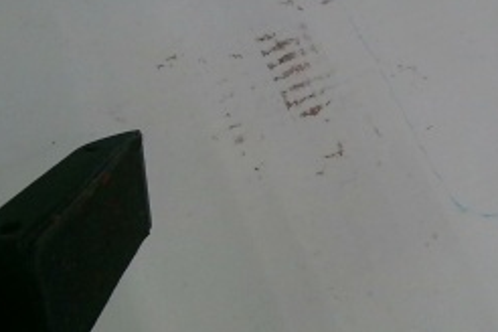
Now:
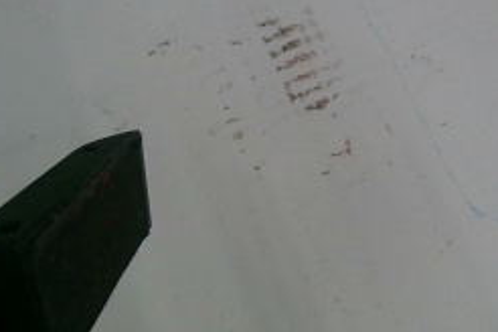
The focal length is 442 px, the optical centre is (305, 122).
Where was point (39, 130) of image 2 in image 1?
[59, 137]
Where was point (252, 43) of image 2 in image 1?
[251, 56]
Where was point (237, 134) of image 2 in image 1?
[238, 139]
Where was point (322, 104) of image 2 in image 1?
[316, 110]
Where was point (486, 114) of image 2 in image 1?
[469, 118]
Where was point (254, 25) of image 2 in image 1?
[253, 40]
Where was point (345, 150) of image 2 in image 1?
[337, 152]
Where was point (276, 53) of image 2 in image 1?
[273, 65]
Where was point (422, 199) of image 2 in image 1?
[409, 196]
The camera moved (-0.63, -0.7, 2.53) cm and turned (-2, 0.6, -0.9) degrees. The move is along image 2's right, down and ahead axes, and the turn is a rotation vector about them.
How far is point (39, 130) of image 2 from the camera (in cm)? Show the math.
Same point in image 1: (59, 137)
Lens distortion: small
With the camera's turn undone = (59, 137) rotated by (2, -0.6, 0.9) degrees = (53, 118)
Disparity in x = 53 − 39 = 14 px
Pixels from centre = 53 − 305 = -252 px
Depth = (focal length × move right − pixels from centre × move ahead) ÷ disparity = (442 × (-0.63) − (-252) × 2.53) ÷ 14 = (-278.46 − (-637.56)) ÷ 14 = 359.1 ÷ 14 = 25.7 cm
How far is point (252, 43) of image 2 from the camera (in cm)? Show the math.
Same point in image 1: (251, 56)
Lens distortion: small
With the camera's turn undone = (251, 56) rotated by (2, -0.6, 0.9) degrees = (247, 39)
Disparity in x = 247 − 252 = -5 px, too small to triangulate
Estimated depth ≈ 28.8 cm
